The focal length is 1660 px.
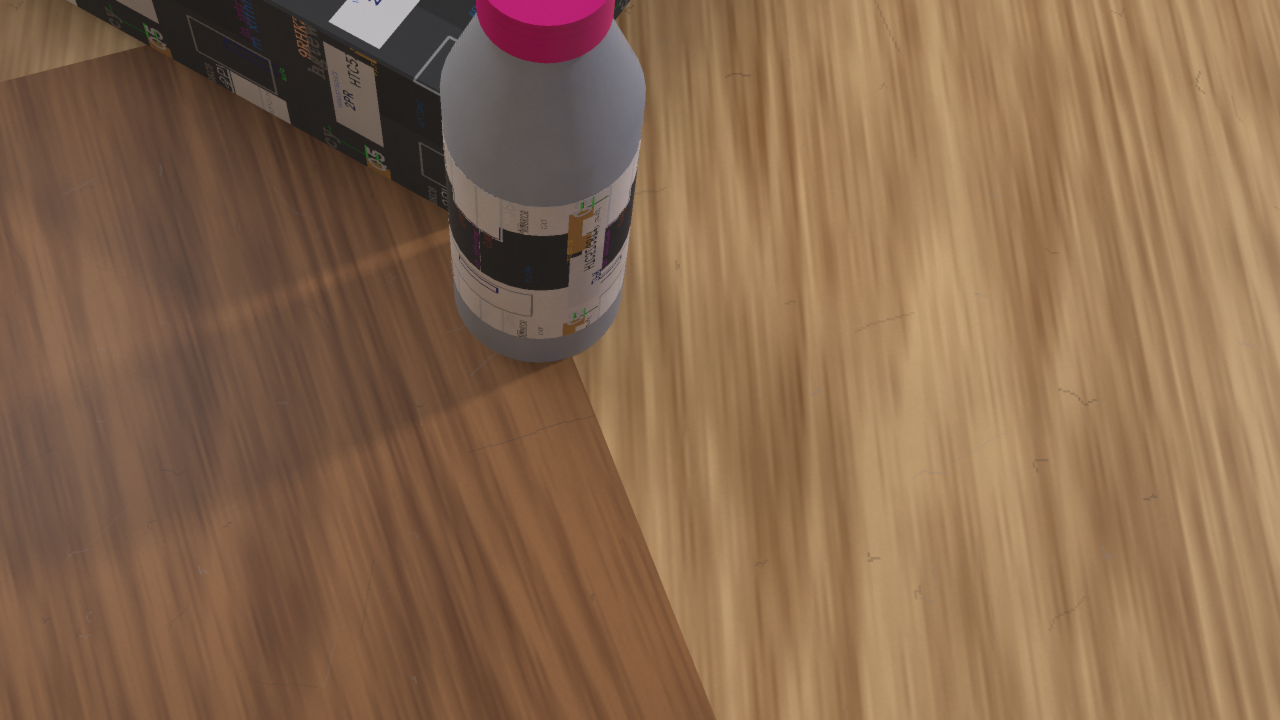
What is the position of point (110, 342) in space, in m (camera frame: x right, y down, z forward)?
(-0.147, -0.005, 0.460)

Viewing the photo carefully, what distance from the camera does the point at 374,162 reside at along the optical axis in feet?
1.590

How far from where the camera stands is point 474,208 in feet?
1.321

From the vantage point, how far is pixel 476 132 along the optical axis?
0.376 metres

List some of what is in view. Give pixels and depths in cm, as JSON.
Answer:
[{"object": "bottle", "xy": [540, 172], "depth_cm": 37.8}]

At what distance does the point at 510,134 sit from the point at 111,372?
0.504ft

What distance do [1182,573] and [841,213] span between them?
5.55 inches

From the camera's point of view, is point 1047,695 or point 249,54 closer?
point 1047,695

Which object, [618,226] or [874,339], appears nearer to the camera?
[618,226]

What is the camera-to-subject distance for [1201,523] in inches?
18.07

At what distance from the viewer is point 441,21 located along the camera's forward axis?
442mm

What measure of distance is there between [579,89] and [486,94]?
0.021m

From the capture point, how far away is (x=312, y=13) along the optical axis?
1.444 ft

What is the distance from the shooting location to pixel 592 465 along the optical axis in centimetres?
45.4

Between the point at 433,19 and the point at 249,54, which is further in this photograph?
the point at 249,54

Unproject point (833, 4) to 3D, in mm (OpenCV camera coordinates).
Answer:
(62, -113, 529)

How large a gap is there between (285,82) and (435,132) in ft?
0.179

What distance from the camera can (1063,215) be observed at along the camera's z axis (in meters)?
0.500
